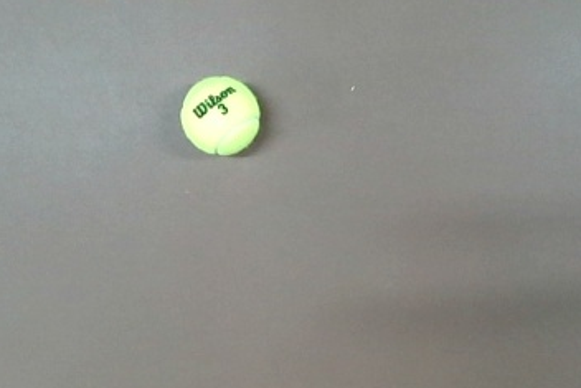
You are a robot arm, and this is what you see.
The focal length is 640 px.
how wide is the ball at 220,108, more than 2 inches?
Yes
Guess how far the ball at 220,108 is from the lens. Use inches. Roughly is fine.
It's about 21 inches away.
